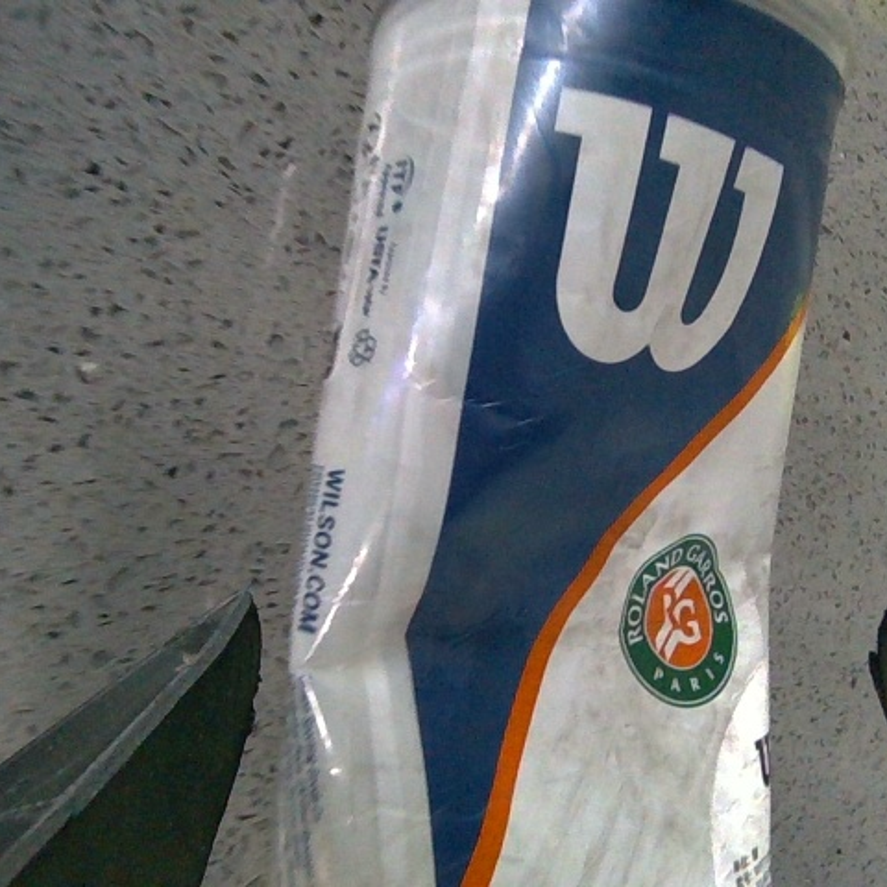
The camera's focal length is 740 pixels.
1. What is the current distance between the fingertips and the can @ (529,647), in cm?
0.6 cm.
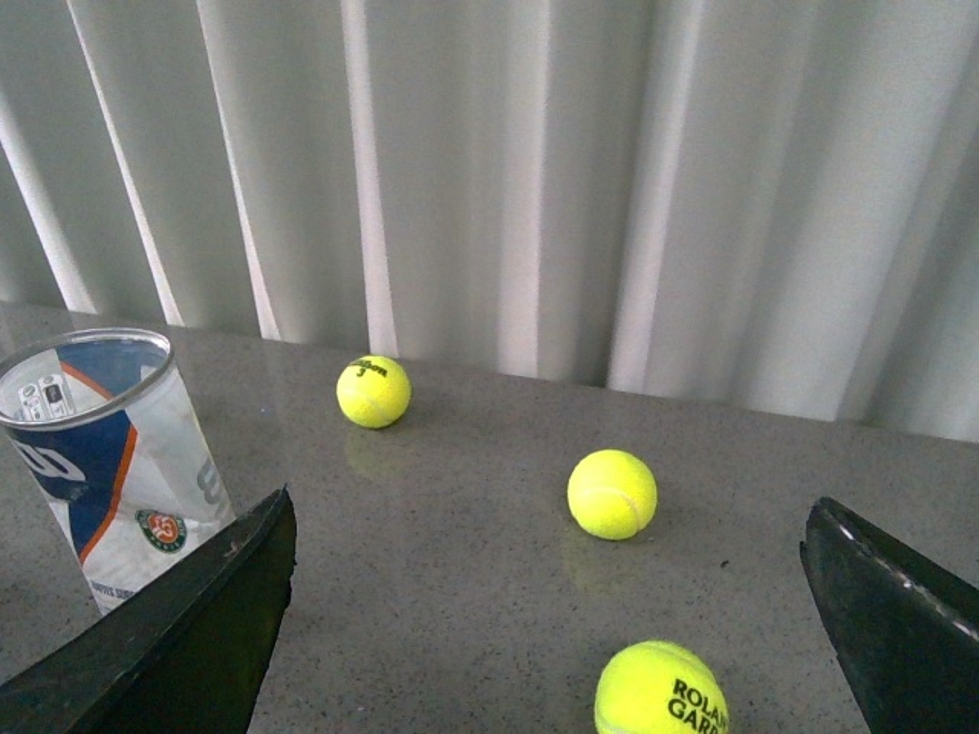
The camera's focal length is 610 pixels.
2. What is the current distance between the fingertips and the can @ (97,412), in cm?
23.7 cm.
